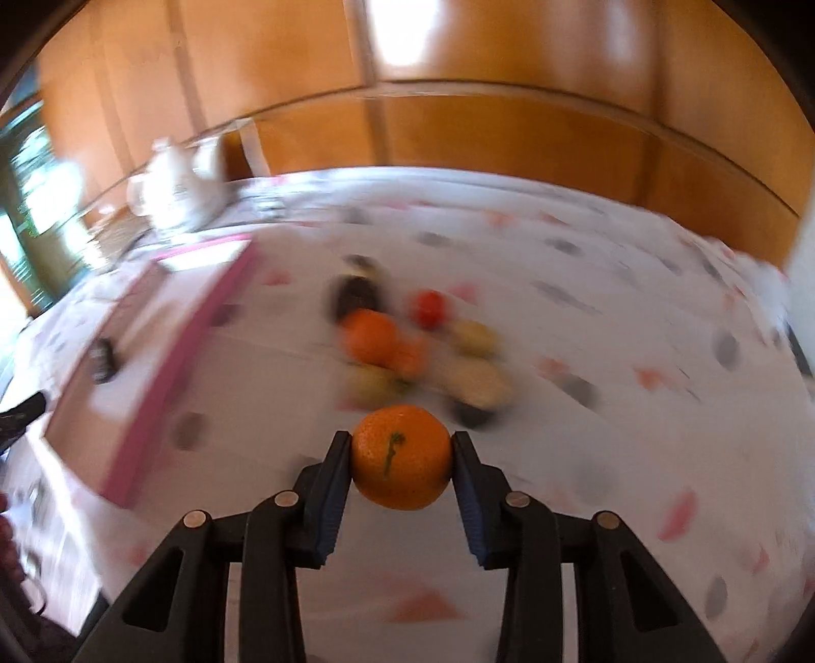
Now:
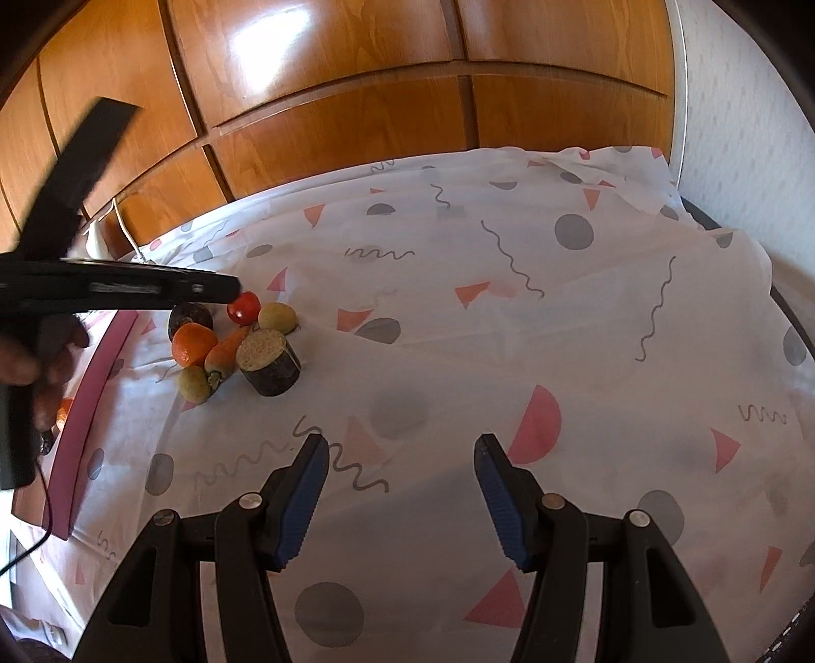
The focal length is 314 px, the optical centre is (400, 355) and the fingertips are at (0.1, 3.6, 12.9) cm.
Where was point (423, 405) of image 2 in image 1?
[614, 480]
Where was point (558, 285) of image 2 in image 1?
[710, 397]
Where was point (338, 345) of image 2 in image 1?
[544, 394]
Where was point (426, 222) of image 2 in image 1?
[608, 280]
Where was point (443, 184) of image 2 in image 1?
[620, 241]
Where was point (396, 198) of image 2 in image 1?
[577, 238]
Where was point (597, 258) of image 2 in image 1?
[736, 380]
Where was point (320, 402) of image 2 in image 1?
[529, 454]
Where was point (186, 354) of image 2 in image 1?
[370, 351]
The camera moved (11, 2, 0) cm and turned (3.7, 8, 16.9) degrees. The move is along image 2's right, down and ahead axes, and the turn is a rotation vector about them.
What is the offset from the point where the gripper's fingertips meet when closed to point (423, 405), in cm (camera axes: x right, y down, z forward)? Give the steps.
In image 1: (614, 480)
Lens distortion: too large to triangulate
Depth: about 15.6 cm
Right of the camera = (x - centre x) * depth / focal length = (423 - 400) * 15.6 / 314 = 1.1 cm
Down from the camera = (y - centre y) * depth / focal length = (405 - 355) * 15.6 / 314 = 2.5 cm
From the fingertips = (right, down, depth) - fingertips = (1.1, 2.5, 15.6) - (0.1, 3.6, 12.9) = (1.0, -1.1, 2.7) cm
Between the fingers? no
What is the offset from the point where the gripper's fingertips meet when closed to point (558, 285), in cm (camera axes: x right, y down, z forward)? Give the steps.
In image 1: (710, 397)
Lens distortion: too large to triangulate
Depth: about 18.5 cm
Right of the camera: about 10.5 cm
Down from the camera: about -4.7 cm
From the fingertips = (right, down, depth) - fingertips = (10.5, -4.7, 18.5) - (0.1, 3.6, 12.9) = (10.4, -8.3, 5.6) cm
Between the fingers? no
